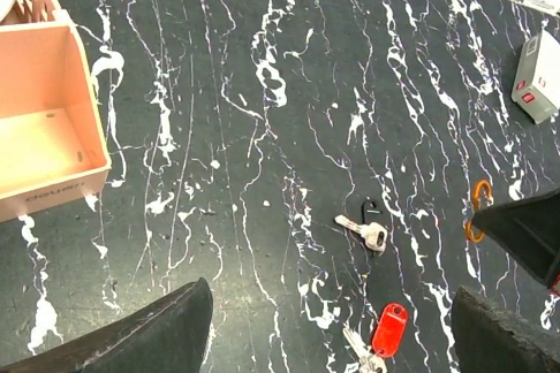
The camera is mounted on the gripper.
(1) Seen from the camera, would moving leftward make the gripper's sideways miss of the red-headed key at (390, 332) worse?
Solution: yes
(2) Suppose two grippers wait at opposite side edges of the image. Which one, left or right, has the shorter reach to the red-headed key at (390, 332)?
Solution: right
